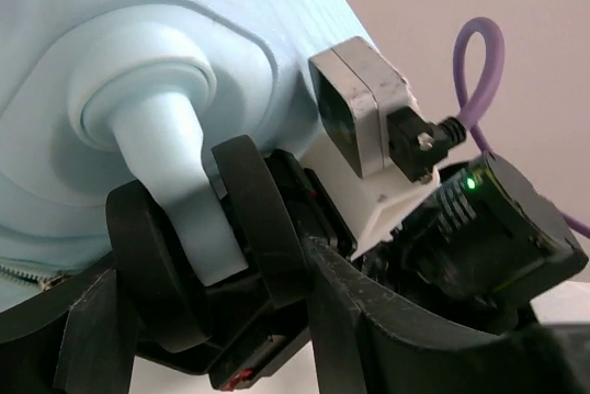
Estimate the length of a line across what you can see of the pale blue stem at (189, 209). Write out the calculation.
Real size ~ 6.1 cm
Endpoints: (144, 97), (219, 281)
Apparent size = sqrt((219 - 144)**2 + (281 - 97)**2) = 199 px
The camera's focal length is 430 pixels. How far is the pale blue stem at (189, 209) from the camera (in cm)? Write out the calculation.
Depth = focal length * real size / apparent size = 430 * 6.1 / 199 = 13.2 cm
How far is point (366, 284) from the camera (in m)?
0.099
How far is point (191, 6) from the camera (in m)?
0.139
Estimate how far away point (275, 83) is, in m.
0.171
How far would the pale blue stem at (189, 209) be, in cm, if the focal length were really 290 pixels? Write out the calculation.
Depth = focal length * real size / apparent size = 290 * 6.1 / 199 = 8.9 cm
